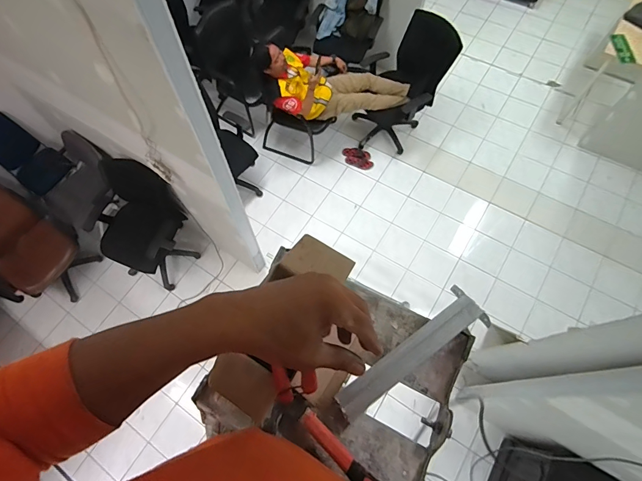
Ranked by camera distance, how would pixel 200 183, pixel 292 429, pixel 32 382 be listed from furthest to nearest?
pixel 200 183
pixel 292 429
pixel 32 382

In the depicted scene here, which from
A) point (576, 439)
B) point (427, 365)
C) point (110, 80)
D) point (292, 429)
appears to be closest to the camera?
point (292, 429)

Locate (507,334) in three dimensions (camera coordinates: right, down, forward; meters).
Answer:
(1.236, 0.636, 2.599)

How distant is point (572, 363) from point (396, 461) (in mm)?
1487

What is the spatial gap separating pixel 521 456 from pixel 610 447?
758mm

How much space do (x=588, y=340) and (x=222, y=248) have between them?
2270 mm

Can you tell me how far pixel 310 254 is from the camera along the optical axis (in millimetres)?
462

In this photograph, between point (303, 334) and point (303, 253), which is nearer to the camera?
point (303, 334)

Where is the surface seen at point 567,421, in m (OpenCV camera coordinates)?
(1.104, 0.822, 1.780)

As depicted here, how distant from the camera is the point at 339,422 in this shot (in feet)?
1.501

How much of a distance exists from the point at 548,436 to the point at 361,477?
2.013m

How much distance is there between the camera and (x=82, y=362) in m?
0.274

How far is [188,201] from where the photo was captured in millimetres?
2312

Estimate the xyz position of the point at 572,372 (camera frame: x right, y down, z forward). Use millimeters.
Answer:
(1015, 543, 1610)

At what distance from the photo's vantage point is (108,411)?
0.282m

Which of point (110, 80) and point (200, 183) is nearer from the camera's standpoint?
point (110, 80)

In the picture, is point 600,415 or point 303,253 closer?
point 303,253

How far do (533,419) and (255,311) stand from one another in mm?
2153

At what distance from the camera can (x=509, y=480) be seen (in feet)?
7.719

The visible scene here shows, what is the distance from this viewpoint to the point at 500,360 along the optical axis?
6.760 ft

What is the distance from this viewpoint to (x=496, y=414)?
7.148ft

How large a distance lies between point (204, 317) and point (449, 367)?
1.091ft

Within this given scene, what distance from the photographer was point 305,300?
30.3 cm
